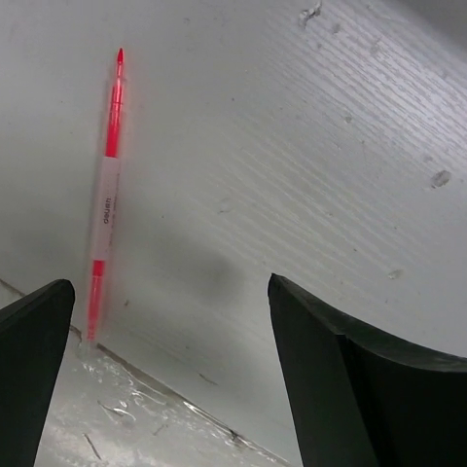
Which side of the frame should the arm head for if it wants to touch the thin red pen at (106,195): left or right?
Left
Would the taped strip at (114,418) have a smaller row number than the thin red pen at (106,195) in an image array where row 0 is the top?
No
